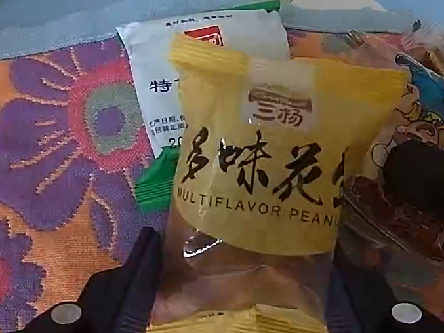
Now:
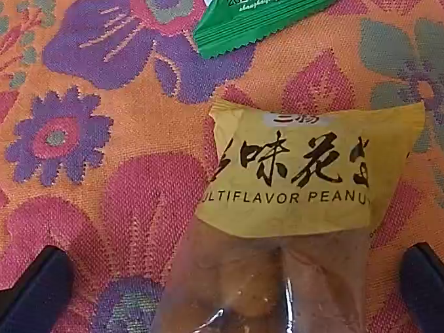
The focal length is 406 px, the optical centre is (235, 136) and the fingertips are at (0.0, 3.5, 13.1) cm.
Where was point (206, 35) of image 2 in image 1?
[148, 191]
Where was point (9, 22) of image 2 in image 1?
out of view
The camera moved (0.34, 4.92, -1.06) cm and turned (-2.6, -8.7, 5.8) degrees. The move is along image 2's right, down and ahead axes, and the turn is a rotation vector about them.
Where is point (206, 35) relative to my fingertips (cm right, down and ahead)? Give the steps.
Same point in image 1: (148, 191)
Lens distortion: small
With the camera's turn undone = (148, 191) rotated by (2.6, 8.7, -5.8) degrees = (216, 177)
Disparity in y = 177 − 35 = 142 px
Pixels from centre = 177 − 136 = 41 px
Depth = (focal length × move down − pixels from centre × move ahead) / disparity = (406 × 4.92 − 41 × (-1.06)) / 142 = (1997.52 − (-43.46)) / 142 = 2040.98 / 142 = 14.4 cm
Right of the camera = (x − centre x) × depth / focal length = (206 − 235) × 14.4 / 406 = -1.0 cm
Down from the camera = (y − centre y) × depth / focal length = (35 − 136) × 14.4 / 406 = -3.6 cm
Offset = (right, down, depth) − fingertips = (-1.0, -3.6, 14.4) − (0.0, 3.5, 13.1) = (-1.0, -7.1, 1.3) cm
If I closed now, would that point be between the fingertips? no
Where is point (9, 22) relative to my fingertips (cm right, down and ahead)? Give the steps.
Same point in image 1: out of view, so can't triangulate
Estimated depth ≈ 16.5 cm
Right of the camera ≈ -10.7 cm
Down from the camera ≈ -5.4 cm
Offset = (right, down, depth) − fingertips = (-10.7, -5.4, 16.5) − (0.0, 3.5, 13.1) = (-10.7, -8.9, 3.4) cm
If I closed now, would that point be between the fingertips? no
